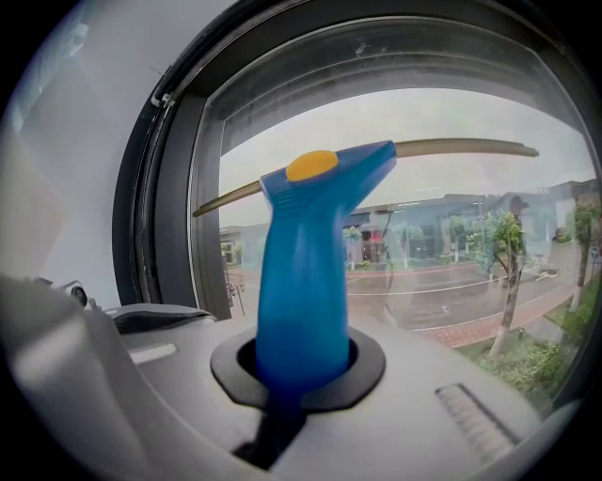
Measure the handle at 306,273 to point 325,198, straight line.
About 3.3 centimetres.
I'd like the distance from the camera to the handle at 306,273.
Depth: 5.4 centimetres.
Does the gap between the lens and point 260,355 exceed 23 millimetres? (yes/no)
Yes.
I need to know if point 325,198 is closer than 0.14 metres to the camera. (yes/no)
Yes.
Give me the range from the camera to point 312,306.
About 5.2 centimetres.
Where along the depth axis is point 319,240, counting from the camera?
Looks like 5.7 centimetres.
